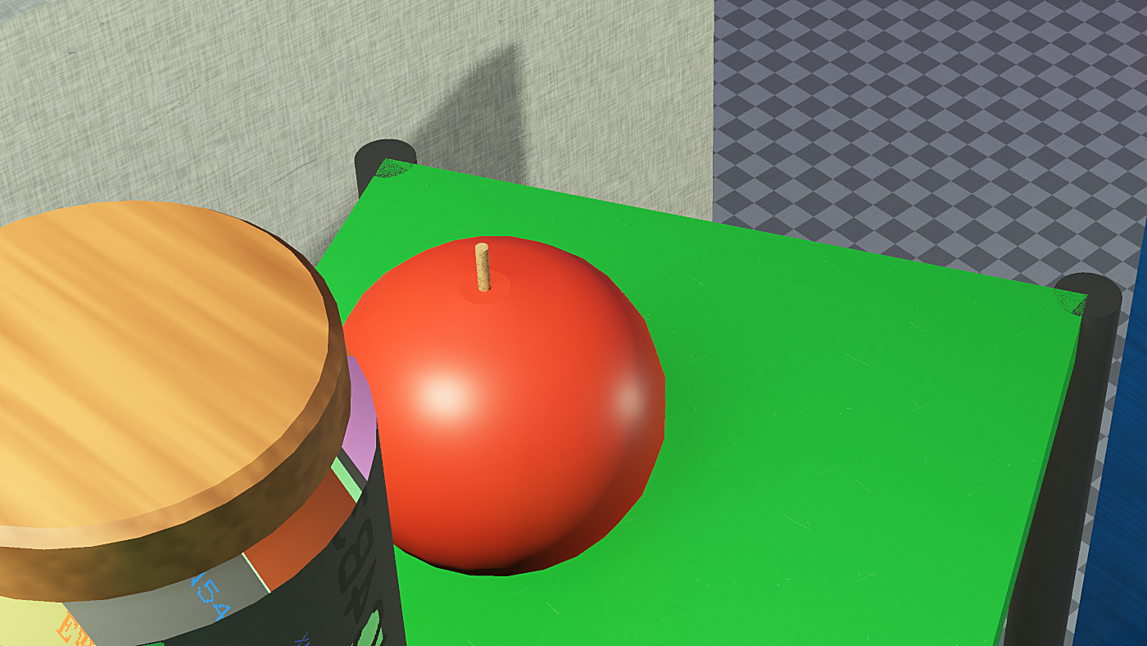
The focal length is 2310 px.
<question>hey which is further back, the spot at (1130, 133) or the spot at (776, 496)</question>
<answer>the spot at (1130, 133)</answer>
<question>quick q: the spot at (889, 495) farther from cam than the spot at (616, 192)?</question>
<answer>no</answer>
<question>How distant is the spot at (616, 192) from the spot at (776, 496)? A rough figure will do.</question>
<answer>812 mm</answer>
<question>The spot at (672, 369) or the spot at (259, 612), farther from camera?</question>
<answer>the spot at (672, 369)</answer>
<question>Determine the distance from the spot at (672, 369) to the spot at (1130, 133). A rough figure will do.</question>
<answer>2522 mm</answer>
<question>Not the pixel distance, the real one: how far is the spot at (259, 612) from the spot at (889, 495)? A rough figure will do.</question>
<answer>193 mm</answer>
